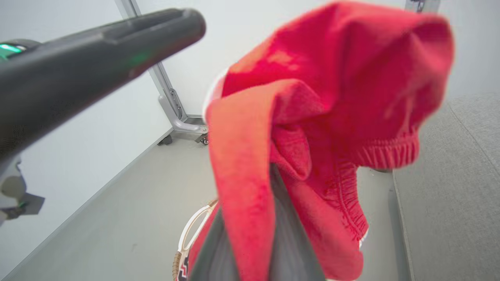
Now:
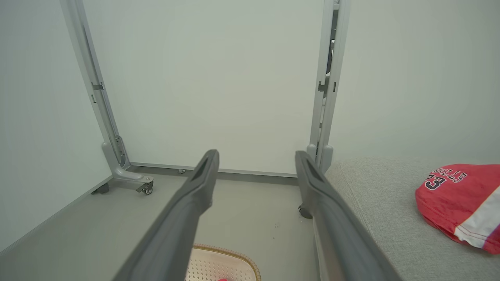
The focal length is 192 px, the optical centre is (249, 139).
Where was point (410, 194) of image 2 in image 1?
out of view
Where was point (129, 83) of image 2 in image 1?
hidden
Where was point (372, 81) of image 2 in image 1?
out of view
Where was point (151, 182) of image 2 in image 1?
[208, 133]
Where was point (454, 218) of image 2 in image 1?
out of view
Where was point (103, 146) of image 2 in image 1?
[159, 100]
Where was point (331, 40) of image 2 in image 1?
out of view
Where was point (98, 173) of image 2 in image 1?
[160, 126]
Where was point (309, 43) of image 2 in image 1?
out of view
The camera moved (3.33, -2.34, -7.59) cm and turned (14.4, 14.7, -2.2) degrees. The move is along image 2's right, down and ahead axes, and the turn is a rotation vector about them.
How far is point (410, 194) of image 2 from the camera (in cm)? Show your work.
In image 1: out of view, so can't triangulate
Depth: about 34.1 cm
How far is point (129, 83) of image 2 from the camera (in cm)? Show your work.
In image 1: hidden, so can't triangulate
Depth: about 84.8 cm
